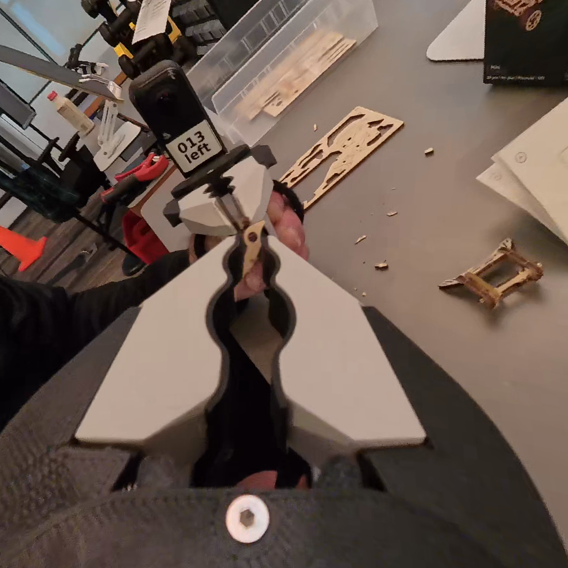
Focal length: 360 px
How much distance separates the camera from the surface at <388, 89> (centimeters)?
45.3
Which is closest to the camera between the surface at <542, 342> and the surface at <160, 139>?
surface at <542, 342>
Give me the range from the camera to the surface at <359, 147>. [centimeters]
41.8
How much distance lies between the surface at <388, 89> and the surface at <477, 160>, point to point (centimeters)?
18.9
The surface at <477, 160> is how far from the camera (centimeters)?
32.7
Checking: how far is the surface at <522, 567> from my camera right now (centimeters)?
5.3
How far does the camera sit from the surface at <237, 128> (centimeters)?
53.8
Please determine how far apart the surface at <160, 139> and the surface at <542, 342> are. [centimeters]
30.0
